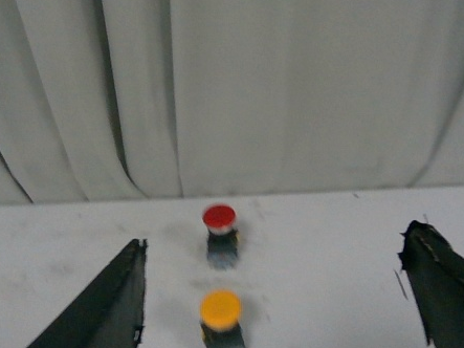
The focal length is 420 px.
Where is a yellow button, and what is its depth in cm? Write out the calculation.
Location: (221, 305)
Opposite edges: (200, 310), (241, 310)
Apparent span = 241 - 200 = 41 px
True span ≈ 3.6 cm
Distance = focal length × true span / apparent span = 420 × 3.6 / 41 = 36.9 cm
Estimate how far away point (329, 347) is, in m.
0.413
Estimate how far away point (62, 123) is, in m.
0.490
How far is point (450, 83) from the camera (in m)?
0.476
